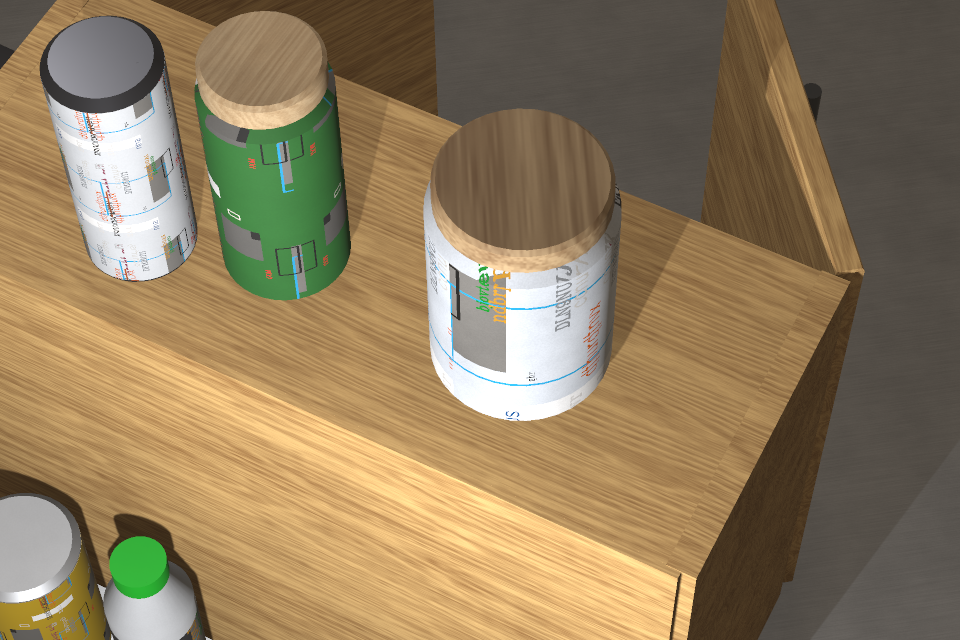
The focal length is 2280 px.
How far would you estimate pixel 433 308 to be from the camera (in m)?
0.984

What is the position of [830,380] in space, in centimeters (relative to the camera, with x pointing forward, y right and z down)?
(114.4, 17.6, 3.0)

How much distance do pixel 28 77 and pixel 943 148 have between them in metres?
0.651

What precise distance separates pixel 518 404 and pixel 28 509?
1.146 ft

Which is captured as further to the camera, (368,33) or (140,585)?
(368,33)

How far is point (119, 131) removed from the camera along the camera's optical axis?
0.966 meters

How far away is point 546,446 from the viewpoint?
101.3cm

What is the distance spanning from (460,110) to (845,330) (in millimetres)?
487

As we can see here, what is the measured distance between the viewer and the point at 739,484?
1.001 meters

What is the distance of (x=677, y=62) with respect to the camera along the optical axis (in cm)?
155.1

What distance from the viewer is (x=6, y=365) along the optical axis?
1148 millimetres

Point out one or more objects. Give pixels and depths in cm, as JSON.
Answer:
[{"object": "bottle", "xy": [149, 595], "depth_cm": 119.1}]

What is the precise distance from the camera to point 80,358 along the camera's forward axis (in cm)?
109.8

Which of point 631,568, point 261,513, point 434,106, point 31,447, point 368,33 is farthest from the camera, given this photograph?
point 434,106

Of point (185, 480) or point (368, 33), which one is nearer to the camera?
point (185, 480)

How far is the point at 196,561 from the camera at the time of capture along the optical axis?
1.232m

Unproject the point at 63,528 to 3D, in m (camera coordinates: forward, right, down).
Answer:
(1.219, -0.223, 0.112)

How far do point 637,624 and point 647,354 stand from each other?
0.122 meters
